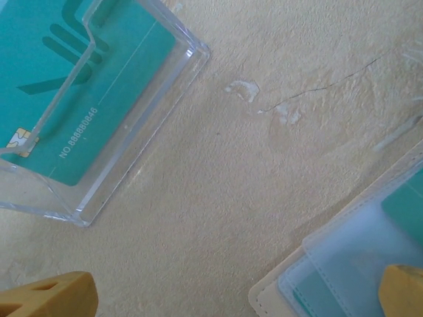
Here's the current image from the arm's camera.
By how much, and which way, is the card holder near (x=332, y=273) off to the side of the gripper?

Right 3.5 cm

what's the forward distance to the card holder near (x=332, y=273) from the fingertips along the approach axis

0.8 cm

